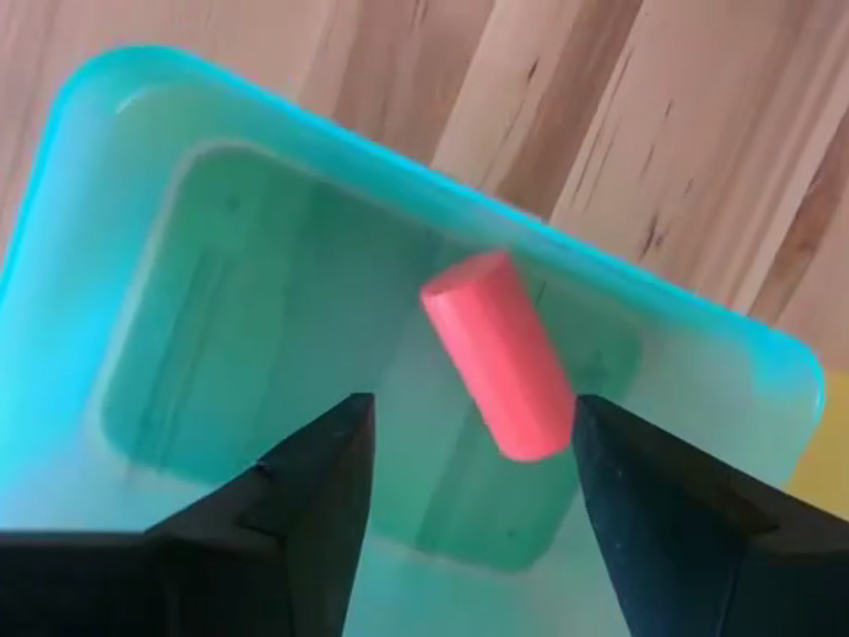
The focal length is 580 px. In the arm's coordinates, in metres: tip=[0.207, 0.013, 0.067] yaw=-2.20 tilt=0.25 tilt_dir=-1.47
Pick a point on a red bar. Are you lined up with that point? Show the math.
Red bar: at (501, 354)
Going straight down, the gripper lands at: (416, 334)
Gap right in the image ≈ 0.021 m
Gap up in the image ≈ -0.001 m
Image right, in the arm's axes = (cos(yaw), sin(yaw)) = (cos(-2.20), sin(-2.20)) = (-0.589, -0.808)
Image up, in the arm's axes = (-sin(yaw), cos(yaw)) = (0.808, -0.589)
Move = gap right × image right + gap up × image up = 0.021 × (-0.589, -0.808) + (-0.001) × (0.808, -0.589) = (-0.013, -0.016) m
New position = tip + move = (0.207, 0.013) + (-0.013, -0.016) = (0.194, -0.003) m
Distance to move = √((-0.013)² + (-0.016)²) = 0.021 m
Lined up (within 0.02 m)? 0.021 ≥ 0.02, so no
